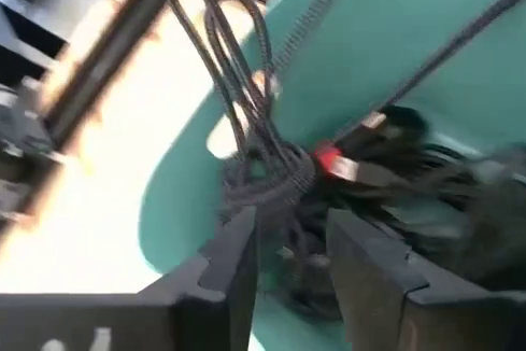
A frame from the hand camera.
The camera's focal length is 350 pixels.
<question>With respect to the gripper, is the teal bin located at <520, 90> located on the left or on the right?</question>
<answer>Looks like right.</answer>
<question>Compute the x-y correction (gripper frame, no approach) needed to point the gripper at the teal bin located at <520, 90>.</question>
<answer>Shift 11.3 cm to the right and 2.8 cm up.</answer>
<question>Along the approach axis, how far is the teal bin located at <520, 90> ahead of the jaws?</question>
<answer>About 7.2 cm.</answer>
